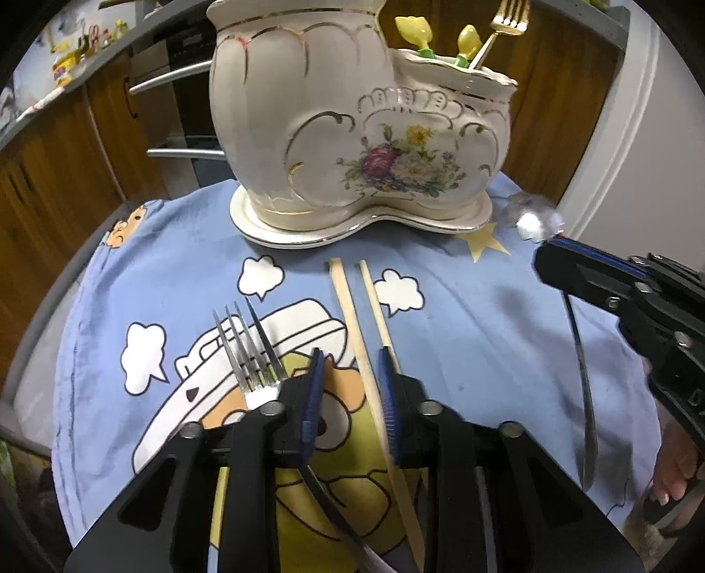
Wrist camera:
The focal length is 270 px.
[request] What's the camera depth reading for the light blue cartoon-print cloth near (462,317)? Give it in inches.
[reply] 5.7 inches
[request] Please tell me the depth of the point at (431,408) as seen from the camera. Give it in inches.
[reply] 3.1 inches
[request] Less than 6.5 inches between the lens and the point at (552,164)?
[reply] no
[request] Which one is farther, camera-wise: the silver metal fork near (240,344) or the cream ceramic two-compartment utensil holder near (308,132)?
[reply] the silver metal fork
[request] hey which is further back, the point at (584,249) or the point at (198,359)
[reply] the point at (198,359)
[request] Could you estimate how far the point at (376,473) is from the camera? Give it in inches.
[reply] 3.8 inches
